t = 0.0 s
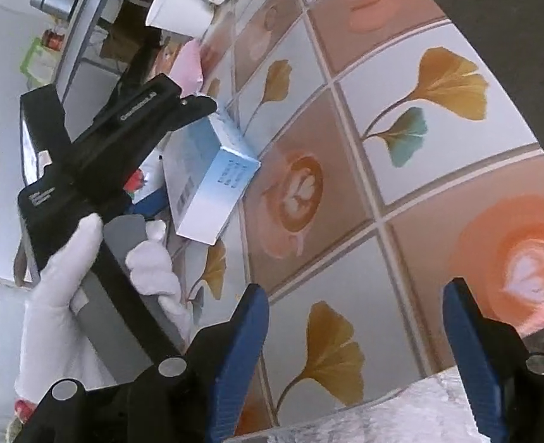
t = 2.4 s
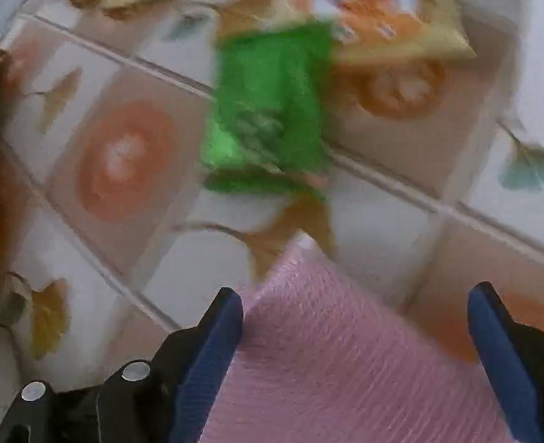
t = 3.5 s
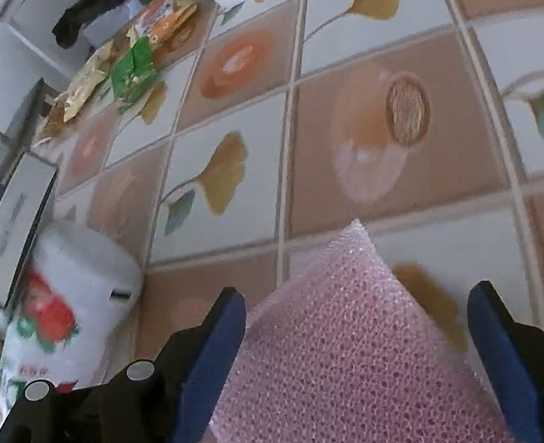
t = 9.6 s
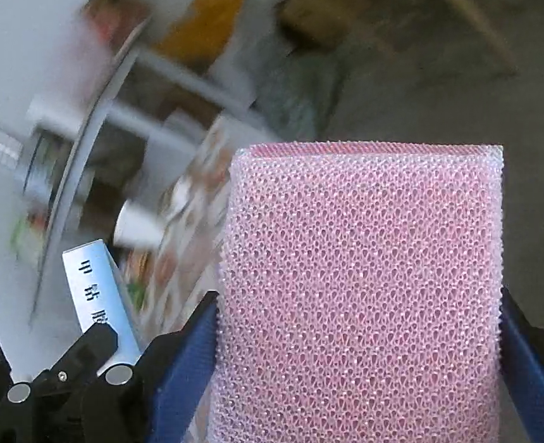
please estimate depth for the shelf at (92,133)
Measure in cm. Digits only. 104.4
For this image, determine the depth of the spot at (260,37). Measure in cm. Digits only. 137.0
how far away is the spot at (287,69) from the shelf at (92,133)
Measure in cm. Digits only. 71.0
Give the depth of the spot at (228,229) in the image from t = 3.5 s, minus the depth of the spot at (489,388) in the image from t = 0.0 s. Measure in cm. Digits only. 12.8
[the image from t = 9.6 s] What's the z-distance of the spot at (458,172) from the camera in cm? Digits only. 9.6
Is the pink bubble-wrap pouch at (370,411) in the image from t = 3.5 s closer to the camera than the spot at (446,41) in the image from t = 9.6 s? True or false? True
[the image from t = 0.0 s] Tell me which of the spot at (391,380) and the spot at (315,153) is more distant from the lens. spot at (315,153)
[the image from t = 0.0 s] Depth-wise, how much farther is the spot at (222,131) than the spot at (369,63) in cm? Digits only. 7.3
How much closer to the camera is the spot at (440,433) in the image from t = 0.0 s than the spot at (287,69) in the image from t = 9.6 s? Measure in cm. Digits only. 110.0
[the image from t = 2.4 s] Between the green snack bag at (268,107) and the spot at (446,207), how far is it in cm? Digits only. 7.9
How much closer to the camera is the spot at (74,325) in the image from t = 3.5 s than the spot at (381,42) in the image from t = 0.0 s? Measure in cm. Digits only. 2.6
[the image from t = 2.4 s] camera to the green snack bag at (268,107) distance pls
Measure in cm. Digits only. 14.7
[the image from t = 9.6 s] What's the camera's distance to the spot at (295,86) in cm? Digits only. 130.7
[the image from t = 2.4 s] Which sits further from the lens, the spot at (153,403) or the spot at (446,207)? spot at (446,207)
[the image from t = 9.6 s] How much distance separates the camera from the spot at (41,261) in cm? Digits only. 129.9
